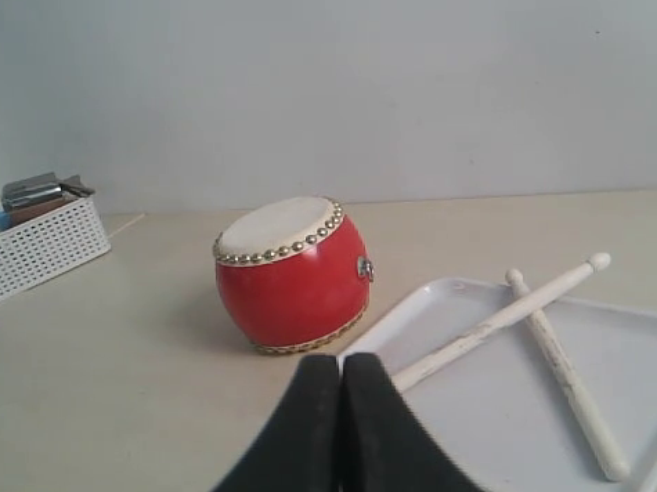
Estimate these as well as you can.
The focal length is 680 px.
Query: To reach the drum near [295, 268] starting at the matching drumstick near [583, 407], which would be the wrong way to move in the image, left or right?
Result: right
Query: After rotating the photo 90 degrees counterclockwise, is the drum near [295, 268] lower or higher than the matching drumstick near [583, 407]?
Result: lower
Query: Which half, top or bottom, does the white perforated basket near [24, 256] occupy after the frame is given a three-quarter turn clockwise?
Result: bottom
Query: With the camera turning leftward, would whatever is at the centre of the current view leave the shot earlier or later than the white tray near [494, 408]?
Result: later
